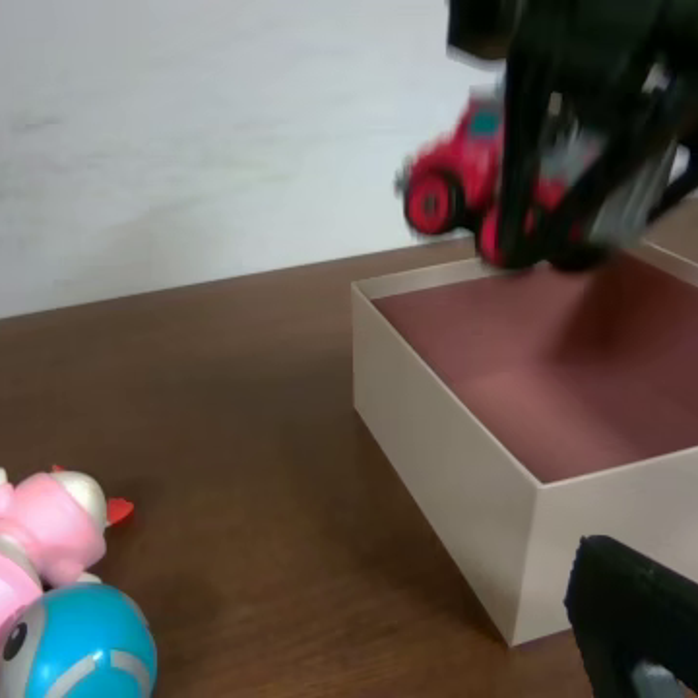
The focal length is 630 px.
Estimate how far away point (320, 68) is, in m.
0.570
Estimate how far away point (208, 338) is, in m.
0.535
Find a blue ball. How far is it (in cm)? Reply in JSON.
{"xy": [76, 650], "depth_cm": 22.0}
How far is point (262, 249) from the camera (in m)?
0.636
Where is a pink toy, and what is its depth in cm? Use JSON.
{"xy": [51, 514], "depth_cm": 30.4}
